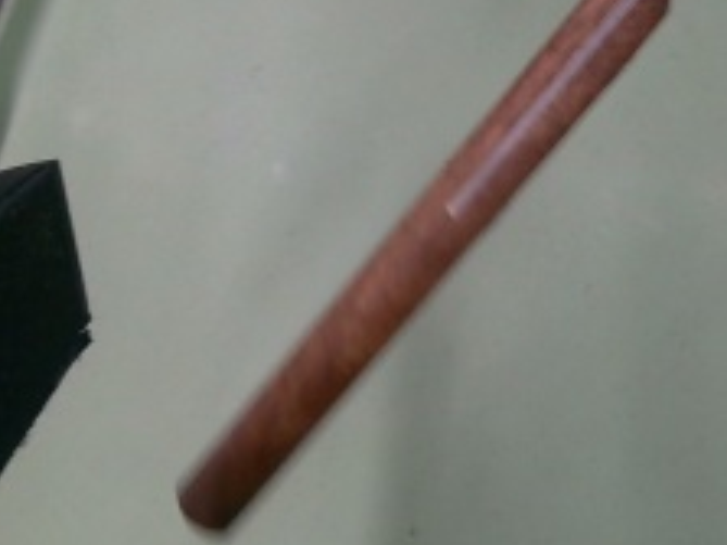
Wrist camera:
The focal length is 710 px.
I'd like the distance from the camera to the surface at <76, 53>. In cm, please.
Estimated at 24.4 cm.
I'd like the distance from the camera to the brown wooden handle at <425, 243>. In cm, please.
Estimated at 10.4 cm.
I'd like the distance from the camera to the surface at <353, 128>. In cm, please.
Estimated at 21.8 cm.
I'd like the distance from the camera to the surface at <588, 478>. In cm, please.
Estimated at 17.4 cm.
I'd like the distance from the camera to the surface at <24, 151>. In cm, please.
Estimated at 23.4 cm.
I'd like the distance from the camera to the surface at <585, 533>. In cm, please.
Estimated at 17.0 cm.
